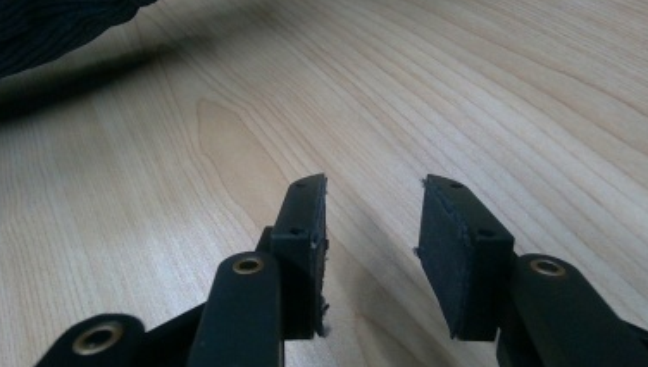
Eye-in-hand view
Which is farther out, the point at (240,178) or the dark sleeve at (50,18)? Answer in a sentence. The more distant is the dark sleeve at (50,18).
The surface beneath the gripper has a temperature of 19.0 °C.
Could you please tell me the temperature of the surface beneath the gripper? It is 19.0 °C.
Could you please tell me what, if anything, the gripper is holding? The gripper isn't holding anything, as the space between its jaws is empty.
So which is further, the point at (586,180) or the point at (209,107)? Answer in a sentence. It's the point at (209,107).
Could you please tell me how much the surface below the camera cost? I'm sorry, but I can't tell from the photo what the surface cost.
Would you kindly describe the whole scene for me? Two dark gripper jaws reach in from the bottom of the photo over a pale surface with a wood-grain pattern. Part of a dark, ribbed fabric item is visible in the top left corner, with a dark shadow beside it. The rest of the surface looks bare.
distance from camera to the point at (335,261)? Tell me briefly. 133 mm from the camera.
Given 60 mm, is the point at (385,293) nearer the camera than that? Yes or no? no
